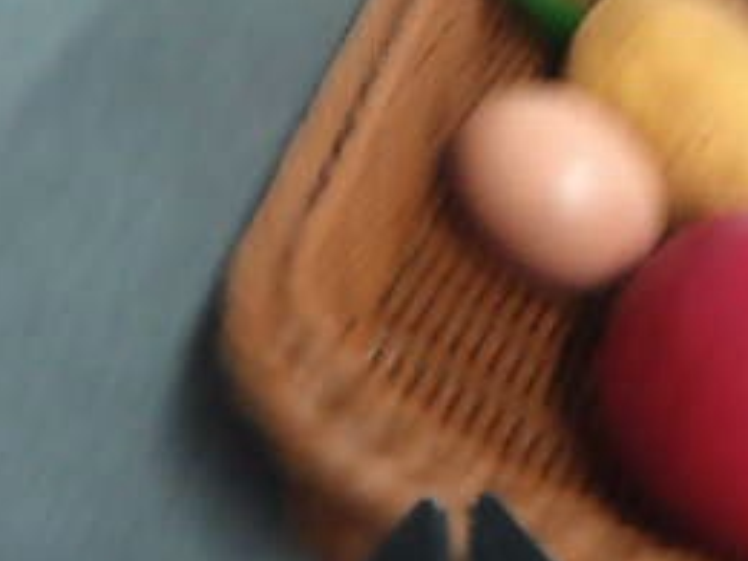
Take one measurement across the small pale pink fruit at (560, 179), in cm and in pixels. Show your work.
True span ≈ 4.5 cm
Edges: (492, 248), (616, 124)
Apparent span = √((616 − 492)² + (248 − 124)²) = 175 px
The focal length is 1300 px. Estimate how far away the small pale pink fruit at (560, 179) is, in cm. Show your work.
Distance = focal length × true span ÷ apparent span = 1300 × 4.5 ÷ 175 = 33.4 cm
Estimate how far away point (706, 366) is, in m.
0.264
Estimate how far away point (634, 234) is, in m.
0.326
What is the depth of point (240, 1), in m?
0.387
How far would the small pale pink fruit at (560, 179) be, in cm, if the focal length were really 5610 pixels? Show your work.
Distance = focal length × true span ÷ apparent span = 5610 × 4.5 ÷ 175 = 144.3 cm
